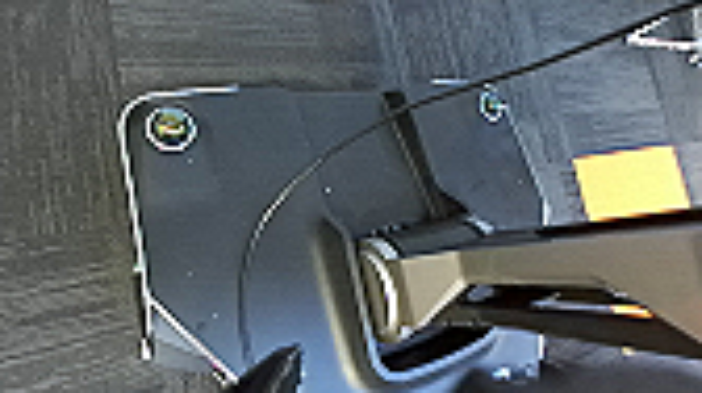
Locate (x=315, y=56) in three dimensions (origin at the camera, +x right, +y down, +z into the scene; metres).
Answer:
(-0.072, -0.356, 0.886)

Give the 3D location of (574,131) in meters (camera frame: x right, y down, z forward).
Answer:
(0.785, -0.259, 1.282)

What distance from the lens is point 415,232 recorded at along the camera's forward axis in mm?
484

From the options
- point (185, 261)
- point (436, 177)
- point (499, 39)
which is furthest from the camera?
point (499, 39)

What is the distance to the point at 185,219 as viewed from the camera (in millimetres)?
434

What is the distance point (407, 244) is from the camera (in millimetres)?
449

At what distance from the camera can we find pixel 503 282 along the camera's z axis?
0.306m

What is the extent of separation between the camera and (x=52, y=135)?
2.075 ft

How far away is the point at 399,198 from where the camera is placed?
1.947 ft

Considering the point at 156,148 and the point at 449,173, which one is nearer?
the point at 156,148

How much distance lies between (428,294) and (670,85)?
1901 mm

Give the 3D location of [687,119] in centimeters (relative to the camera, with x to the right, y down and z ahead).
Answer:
(149.0, -38.3, 162.4)

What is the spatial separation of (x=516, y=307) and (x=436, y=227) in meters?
0.192

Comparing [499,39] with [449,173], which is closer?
[449,173]

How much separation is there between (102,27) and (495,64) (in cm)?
103.0

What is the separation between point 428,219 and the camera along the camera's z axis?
1.967 ft

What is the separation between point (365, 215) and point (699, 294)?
1.296 ft

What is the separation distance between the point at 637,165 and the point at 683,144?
39.3cm

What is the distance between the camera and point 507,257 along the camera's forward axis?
295mm

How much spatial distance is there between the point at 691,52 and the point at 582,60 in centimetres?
83.8

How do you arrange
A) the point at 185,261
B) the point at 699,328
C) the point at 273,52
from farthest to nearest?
1. the point at 273,52
2. the point at 185,261
3. the point at 699,328

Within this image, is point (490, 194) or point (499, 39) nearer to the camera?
point (490, 194)

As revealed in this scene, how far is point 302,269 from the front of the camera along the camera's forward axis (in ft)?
1.541
